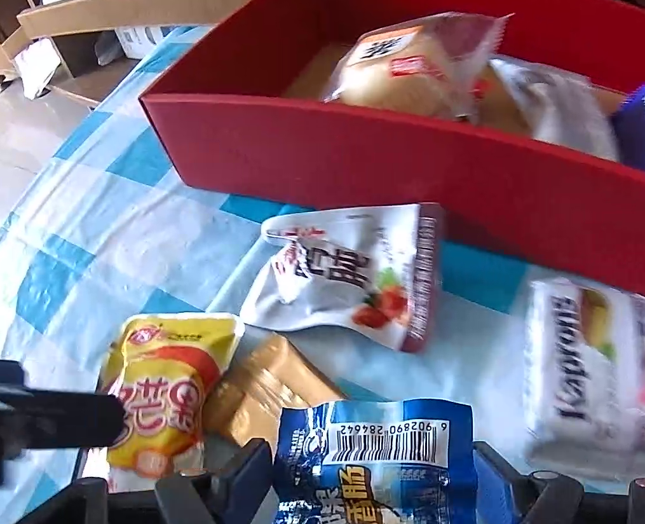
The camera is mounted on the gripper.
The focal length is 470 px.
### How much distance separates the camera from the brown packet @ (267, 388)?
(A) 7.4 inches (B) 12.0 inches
(A) 7.4 inches

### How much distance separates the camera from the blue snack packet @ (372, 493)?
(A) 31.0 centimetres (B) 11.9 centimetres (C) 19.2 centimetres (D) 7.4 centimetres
(B) 11.9 centimetres

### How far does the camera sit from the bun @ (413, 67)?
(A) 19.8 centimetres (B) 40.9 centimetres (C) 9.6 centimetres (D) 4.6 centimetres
(A) 19.8 centimetres

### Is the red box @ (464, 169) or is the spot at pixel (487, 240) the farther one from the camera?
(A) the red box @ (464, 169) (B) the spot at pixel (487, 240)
(B) the spot at pixel (487, 240)

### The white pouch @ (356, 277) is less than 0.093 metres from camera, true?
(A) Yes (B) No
(B) No

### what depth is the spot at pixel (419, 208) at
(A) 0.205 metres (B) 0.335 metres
(A) 0.205 metres

